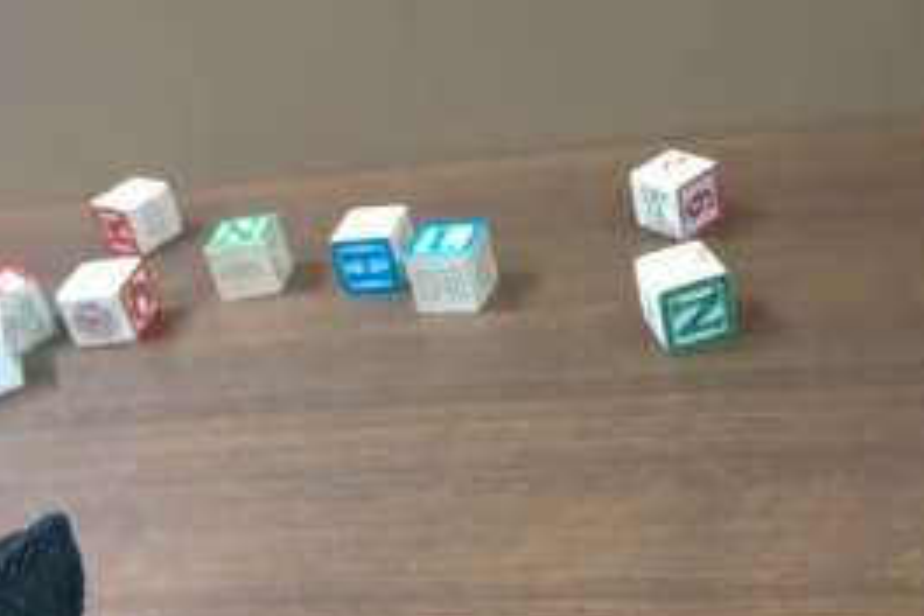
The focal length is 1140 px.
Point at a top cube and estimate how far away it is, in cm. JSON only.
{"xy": [677, 180], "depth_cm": 52.5}
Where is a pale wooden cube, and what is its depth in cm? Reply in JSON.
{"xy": [106, 295], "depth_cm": 51.5}
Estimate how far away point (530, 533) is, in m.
0.372
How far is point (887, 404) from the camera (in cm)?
40.5
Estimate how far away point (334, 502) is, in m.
0.402
